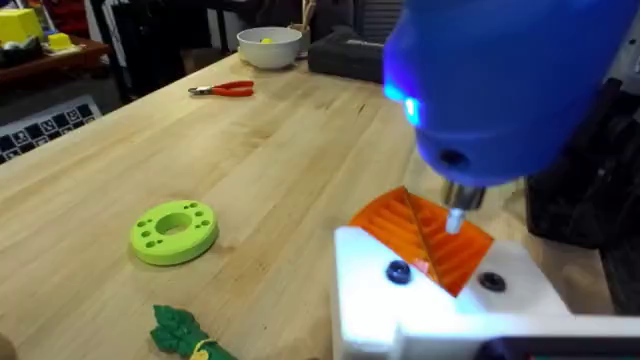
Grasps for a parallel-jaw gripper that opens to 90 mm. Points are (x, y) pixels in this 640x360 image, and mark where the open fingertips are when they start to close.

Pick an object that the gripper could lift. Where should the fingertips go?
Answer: [[127, 245], [206, 256]]

